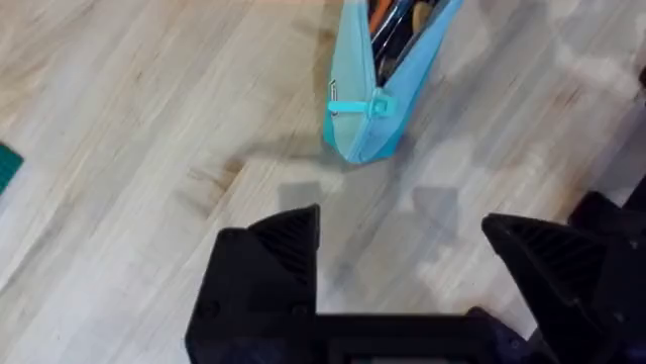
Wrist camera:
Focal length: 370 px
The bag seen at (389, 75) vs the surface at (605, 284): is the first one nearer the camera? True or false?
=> False.
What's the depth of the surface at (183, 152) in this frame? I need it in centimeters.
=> 39.5 centimeters.
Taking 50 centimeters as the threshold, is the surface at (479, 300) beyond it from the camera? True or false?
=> False.
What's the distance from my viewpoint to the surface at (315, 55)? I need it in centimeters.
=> 39.1 centimeters.
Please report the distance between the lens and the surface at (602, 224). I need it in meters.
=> 0.382 meters.
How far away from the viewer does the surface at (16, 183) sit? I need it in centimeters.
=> 39.6 centimeters.
